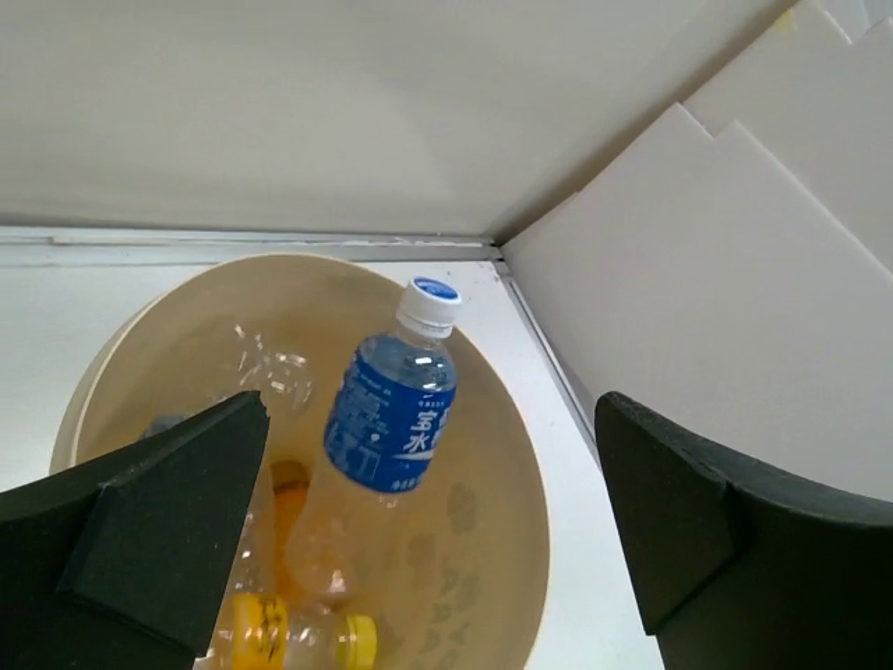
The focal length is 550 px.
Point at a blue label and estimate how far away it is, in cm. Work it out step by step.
Position in the image: (385, 425)
Edge pixels: (333, 410), (434, 446)
Size in the image = sqrt((434 - 333)^2 + (446 - 410)^2) = 107 px
True size ≈ 6.2 cm
Depth = focal length * true size / size in the image = 550 * 6.2 / 107 = 31.9 cm
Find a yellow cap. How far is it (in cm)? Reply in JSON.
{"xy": [360, 627], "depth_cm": 33.7}
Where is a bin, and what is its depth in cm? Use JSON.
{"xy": [456, 599], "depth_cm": 32.7}
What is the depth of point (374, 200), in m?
0.668
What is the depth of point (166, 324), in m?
0.238
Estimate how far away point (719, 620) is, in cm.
8.1
